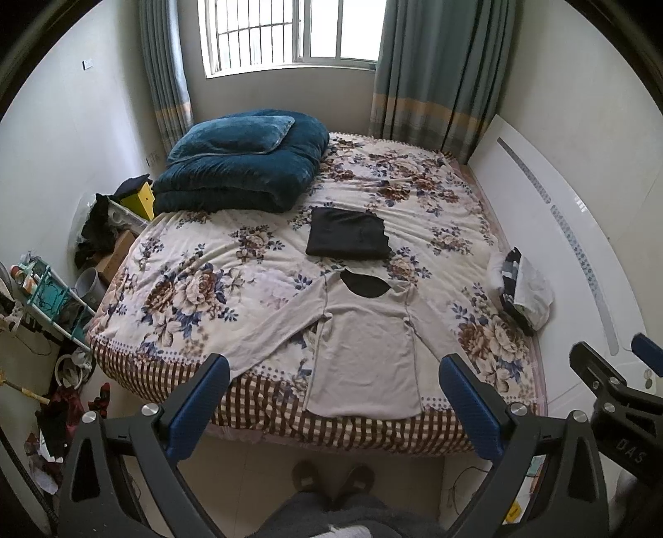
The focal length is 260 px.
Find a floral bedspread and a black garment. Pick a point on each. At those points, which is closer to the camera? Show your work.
Floral bedspread: pixel (199, 279), depth ≈ 85.4 cm
Black garment: pixel (342, 234), depth ≈ 100.3 cm
Compare the depths: 85.4 < 100.3
Closer to the camera: floral bedspread
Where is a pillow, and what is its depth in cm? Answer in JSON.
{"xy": [238, 135], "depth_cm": 105.4}
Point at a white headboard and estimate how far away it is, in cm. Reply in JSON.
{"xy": [542, 215], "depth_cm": 86.7}
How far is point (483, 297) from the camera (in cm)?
89.5
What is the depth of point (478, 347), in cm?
76.8
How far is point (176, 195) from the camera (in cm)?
104.9
